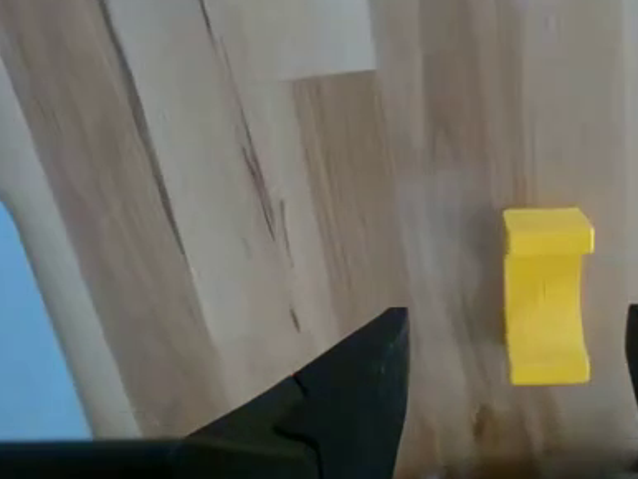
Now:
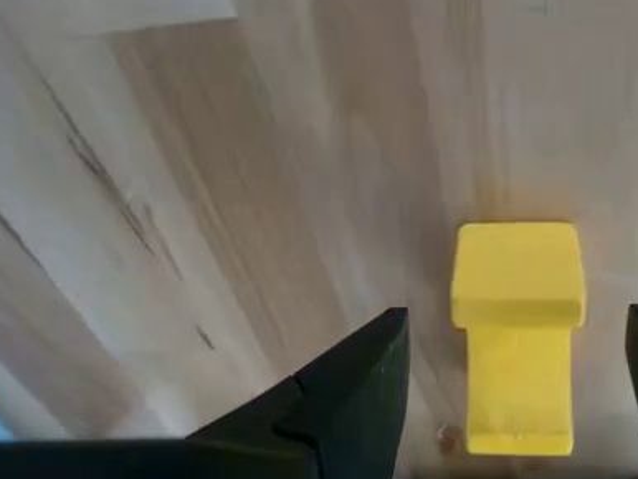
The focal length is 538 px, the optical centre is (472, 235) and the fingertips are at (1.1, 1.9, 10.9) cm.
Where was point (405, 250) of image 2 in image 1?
[463, 231]
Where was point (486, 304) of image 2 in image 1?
[525, 261]
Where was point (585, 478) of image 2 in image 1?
[593, 460]
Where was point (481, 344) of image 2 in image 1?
[517, 299]
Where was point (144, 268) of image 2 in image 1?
[266, 255]
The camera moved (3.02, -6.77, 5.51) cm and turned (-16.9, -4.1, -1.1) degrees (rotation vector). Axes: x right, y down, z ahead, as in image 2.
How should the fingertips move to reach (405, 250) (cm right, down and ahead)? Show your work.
Match in image 1: (463, 231)
Lens distortion: small
Without the rotation = (463, 231) rotated by (16.9, 4.1, 1.1) degrees = (504, 67)
Disparity in y = 67 - 250 = -183 px
Pixels from centre = 67 - 235 = -168 px
Depth = (focal length * move down - pixels from centre * move ahead) / disparity = (538 * (-6.77) - (-168) * 5.51) / (-183) = (-3642.26 - (-925.68)) / (-183) = -2716.58 / (-183) = 14.8 cm
Right of the camera = (x - centre x) * depth / focal length = (405 - 472) * 14.8 / 538 = -1.8 cm
Down from the camera = (y - centre y) * depth / focal length = (250 - 235) * 14.8 / 538 = 0.4 cm
From the fingertips = (right, down, depth) - fingertips = (-1.8, 0.4, 14.8) - (1.1, 1.9, 10.9) = (-2.9, -1.5, 3.9) cm
Between the fingers? no
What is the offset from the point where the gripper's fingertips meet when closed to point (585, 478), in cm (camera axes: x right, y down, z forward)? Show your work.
Match in image 1: (593, 460)
Lens distortion: small
Without the rotation = (593, 460) rotated by (16.9, 4.1, 1.1) degrees = (621, 294)
Disparity in y = 294 - 478 = -184 px
Pixels from centre = 294 - 235 = 59 px
Depth = (focal length * move down - pixels from centre * move ahead) / disparity = (538 * (-6.77) - 59 * 5.51) / (-184) = (-3642.26 - 325.09) / (-184) = -3967.35 / (-184) = 21.6 cm
Right of the camera = (x - centre x) * depth / focal length = (585 - 472) * 21.6 / 538 = 4.5 cm
Down from the camera = (y - centre y) * depth / focal length = (478 - 235) * 21.6 / 538 = 9.8 cm
From the fingertips = (right, down, depth) - fingertips = (4.5, 9.8, 21.6) - (1.1, 1.9, 10.9) = (3.4, 7.9, 10.7) cm
Between the fingers? no
